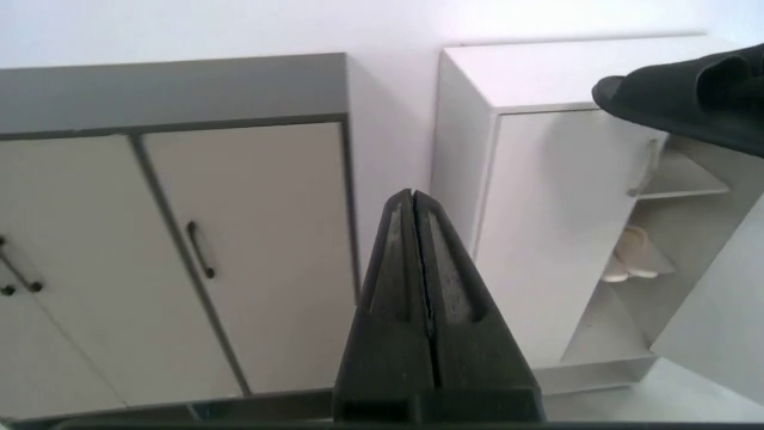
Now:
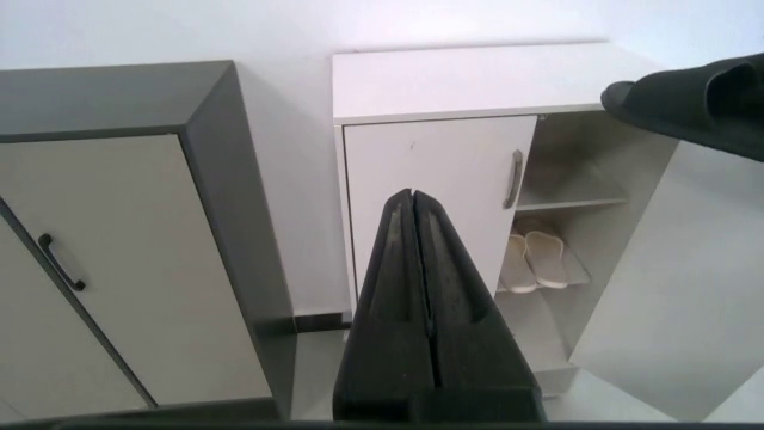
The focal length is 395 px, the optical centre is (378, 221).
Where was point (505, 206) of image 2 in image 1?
[630, 194]
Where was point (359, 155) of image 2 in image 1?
[508, 144]
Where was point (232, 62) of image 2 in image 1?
[344, 55]
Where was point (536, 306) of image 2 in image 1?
[609, 297]
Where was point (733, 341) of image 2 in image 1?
out of view
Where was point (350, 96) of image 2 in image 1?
[492, 86]
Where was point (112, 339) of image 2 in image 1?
[226, 327]
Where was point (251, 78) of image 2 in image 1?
[360, 71]
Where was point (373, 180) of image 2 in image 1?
[514, 169]
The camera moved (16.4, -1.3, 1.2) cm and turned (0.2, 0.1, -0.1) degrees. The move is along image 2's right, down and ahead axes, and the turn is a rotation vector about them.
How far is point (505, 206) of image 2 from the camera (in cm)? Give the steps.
In image 1: (630, 194)
Lens distortion: small
Without the rotation = (630, 194) rotated by (-0.2, -0.1, 0.1) degrees = (629, 196)
Shift in x = 629 − 505 = 124 px
Pixels from centre = 629 − 378 = 251 px
Depth = (focal length × move right − pixels from centre × move ahead) / shift = (395 × 16.4 − 251 × 1.2) / 124 = (6478 − 301.2) / 124 = 6176.8 / 124 = 49.8 cm
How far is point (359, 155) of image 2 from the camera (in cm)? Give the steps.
In image 1: (508, 144)
Lens distortion: small
Without the rotation = (508, 144) rotated by (-0.2, -0.1, 0.1) degrees = (507, 146)
Shift in x = 507 − 359 = 148 px
Pixels from centre = 507 − 378 = 129 px
Depth = (focal length × move right − pixels from centre × move ahead) / shift = (395 × 16.4 − 129 × 1.2) / 148 = (6478 − 154.8) / 148 = 6323.2 / 148 = 42.7 cm
